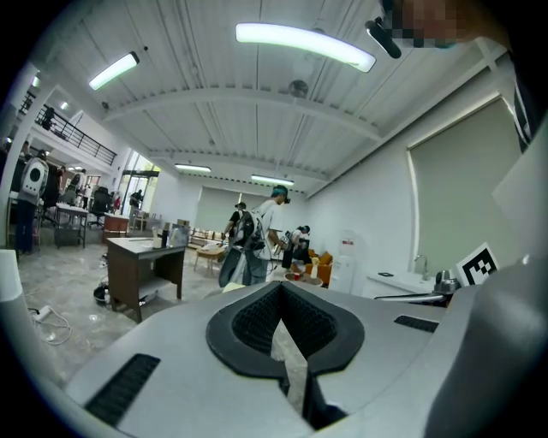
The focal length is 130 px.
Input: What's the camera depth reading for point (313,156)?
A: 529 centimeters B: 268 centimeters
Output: B: 268 centimeters
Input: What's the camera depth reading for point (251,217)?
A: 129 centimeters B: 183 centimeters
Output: A: 129 centimeters
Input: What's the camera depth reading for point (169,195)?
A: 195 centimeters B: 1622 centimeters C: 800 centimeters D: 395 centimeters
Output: D: 395 centimeters
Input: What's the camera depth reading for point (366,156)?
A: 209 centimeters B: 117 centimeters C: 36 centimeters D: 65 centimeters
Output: A: 209 centimeters
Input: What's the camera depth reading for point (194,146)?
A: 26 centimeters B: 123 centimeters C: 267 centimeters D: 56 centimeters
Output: C: 267 centimeters
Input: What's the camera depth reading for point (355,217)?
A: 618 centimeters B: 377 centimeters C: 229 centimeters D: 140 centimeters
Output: C: 229 centimeters
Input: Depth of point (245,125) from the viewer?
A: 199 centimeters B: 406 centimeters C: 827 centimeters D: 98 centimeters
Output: A: 199 centimeters
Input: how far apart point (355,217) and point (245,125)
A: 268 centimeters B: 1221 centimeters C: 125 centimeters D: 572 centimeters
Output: A: 268 centimeters
